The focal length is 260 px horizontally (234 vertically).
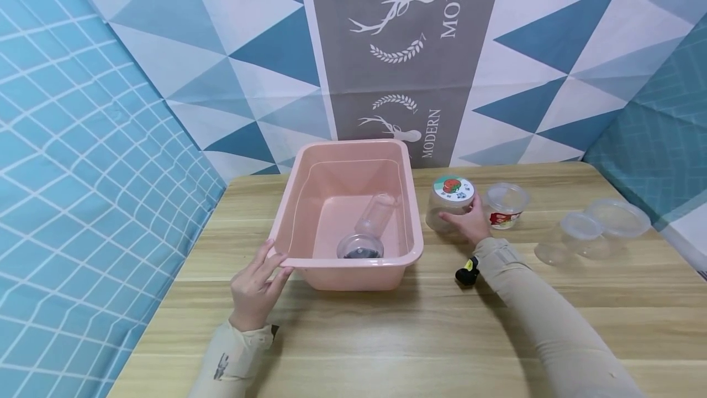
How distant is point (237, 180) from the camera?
0.745 meters

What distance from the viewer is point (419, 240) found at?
0.364 m

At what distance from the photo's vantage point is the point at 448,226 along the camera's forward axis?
574mm

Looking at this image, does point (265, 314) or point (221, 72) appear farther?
point (221, 72)

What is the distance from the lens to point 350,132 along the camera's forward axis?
25.29 inches

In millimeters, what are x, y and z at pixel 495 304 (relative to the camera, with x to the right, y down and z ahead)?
(237, 206, 449)

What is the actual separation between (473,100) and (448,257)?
38.1 centimetres

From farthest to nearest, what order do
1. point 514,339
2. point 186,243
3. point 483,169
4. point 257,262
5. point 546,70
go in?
point 483,169, point 186,243, point 546,70, point 514,339, point 257,262

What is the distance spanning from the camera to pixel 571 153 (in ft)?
2.172

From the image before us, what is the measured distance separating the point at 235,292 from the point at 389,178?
15.59 inches

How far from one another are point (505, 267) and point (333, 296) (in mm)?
302

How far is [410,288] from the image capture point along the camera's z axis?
1.595 ft

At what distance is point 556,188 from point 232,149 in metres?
0.923

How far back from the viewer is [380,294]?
18.83 inches

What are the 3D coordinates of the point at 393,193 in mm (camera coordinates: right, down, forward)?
(81, -14, 604)

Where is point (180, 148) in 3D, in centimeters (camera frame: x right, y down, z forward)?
(-43.3, -13.4, 61.9)

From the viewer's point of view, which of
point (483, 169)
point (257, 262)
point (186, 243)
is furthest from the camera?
point (483, 169)

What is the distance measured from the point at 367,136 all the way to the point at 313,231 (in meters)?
0.293

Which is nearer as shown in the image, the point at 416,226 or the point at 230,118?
the point at 416,226

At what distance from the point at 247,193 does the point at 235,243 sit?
17.3 centimetres

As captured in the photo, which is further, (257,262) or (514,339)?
(514,339)

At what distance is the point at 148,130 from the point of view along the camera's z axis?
21.63 inches

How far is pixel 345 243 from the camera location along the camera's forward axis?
46.1cm
